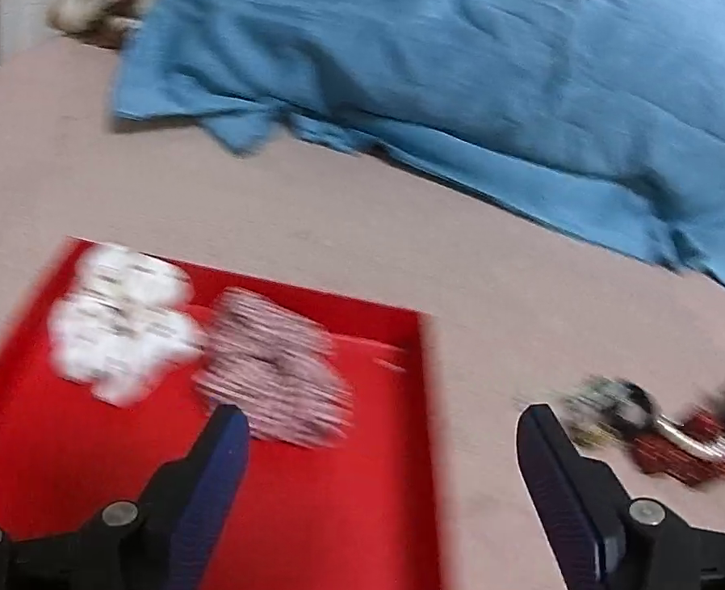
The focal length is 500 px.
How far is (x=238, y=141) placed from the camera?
0.460m

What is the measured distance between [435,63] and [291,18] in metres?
0.166

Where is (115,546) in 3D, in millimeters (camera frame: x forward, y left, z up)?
(65, 40, -40)

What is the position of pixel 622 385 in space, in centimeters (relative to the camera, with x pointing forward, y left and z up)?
(33.1, -19.4, -6.9)

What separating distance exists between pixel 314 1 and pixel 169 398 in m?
0.460

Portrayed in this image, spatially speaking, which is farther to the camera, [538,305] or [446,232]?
[446,232]

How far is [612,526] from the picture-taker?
68 millimetres

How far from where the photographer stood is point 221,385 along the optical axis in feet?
0.774

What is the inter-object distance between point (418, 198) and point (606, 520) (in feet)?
1.424

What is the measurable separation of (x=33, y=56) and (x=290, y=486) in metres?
0.696

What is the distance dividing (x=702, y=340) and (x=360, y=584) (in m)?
0.411

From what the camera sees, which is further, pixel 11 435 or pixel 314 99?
pixel 314 99

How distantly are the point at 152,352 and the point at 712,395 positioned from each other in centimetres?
43.8

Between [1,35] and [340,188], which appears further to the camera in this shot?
[1,35]

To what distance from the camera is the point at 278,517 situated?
0.217 meters

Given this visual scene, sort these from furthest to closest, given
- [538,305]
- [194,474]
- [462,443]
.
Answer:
[538,305] → [462,443] → [194,474]

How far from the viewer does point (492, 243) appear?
1.469 ft

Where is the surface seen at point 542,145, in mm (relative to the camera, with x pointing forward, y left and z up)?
(508, -200, 166)

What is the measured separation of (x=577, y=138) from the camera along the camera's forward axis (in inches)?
19.60

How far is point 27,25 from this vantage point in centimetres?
81.0

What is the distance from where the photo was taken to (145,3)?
50.2cm

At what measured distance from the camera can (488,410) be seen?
0.302 m

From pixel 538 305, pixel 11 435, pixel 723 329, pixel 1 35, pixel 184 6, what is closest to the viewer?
pixel 11 435
